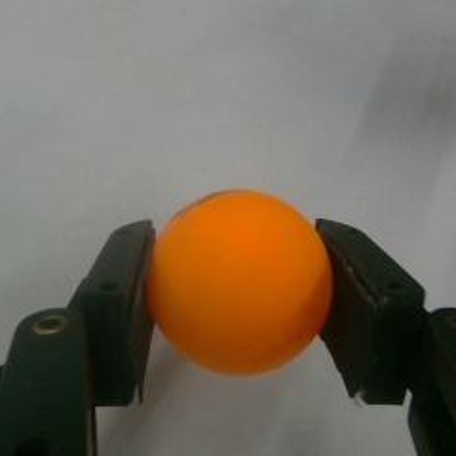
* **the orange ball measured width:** 3.4 cm
